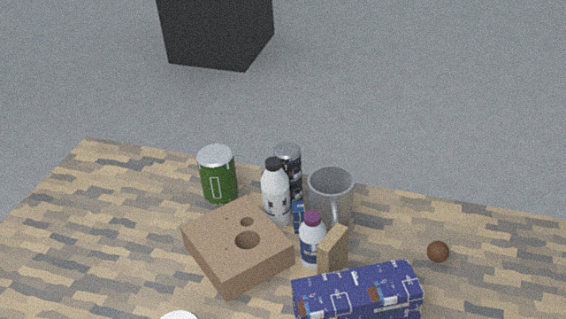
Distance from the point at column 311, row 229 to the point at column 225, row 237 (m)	0.165
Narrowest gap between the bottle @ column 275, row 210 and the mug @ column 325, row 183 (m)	0.036
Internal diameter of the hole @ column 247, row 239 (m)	0.047
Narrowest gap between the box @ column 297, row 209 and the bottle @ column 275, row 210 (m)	0.008
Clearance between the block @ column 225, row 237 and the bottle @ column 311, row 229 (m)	0.012
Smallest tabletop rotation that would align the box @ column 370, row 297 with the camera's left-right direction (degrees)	11
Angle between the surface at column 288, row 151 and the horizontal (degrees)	1
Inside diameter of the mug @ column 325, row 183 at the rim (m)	0.080
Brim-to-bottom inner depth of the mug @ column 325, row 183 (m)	0.097
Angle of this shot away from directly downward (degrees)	52
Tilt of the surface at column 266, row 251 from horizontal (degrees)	0
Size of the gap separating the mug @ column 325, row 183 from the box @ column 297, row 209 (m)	0.012
